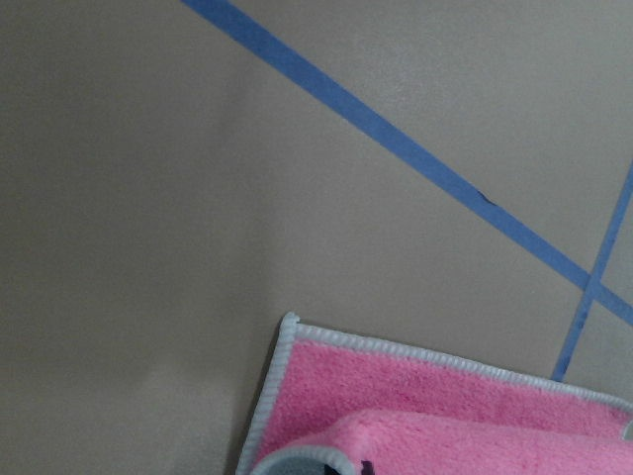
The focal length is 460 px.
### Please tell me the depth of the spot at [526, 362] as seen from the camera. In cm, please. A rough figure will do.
about 24 cm

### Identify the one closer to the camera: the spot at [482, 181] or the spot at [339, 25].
the spot at [339, 25]

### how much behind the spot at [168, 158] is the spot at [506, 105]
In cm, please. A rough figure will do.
about 6 cm

